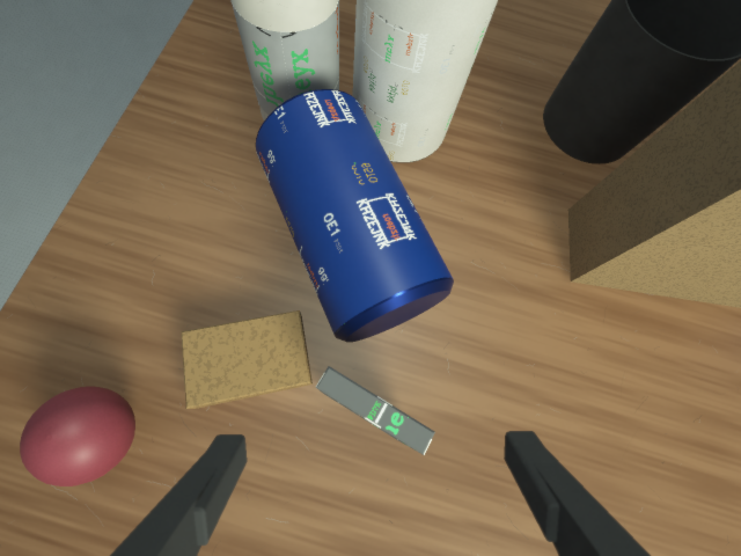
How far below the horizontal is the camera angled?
Approx. 71 degrees
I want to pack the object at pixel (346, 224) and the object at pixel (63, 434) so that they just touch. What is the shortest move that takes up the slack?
Approx. 103 millimeters
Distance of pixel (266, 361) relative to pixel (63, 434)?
Approx. 87 millimeters
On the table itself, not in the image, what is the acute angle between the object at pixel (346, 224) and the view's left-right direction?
Approx. 66 degrees
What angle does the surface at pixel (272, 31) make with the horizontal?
Approx. 89 degrees
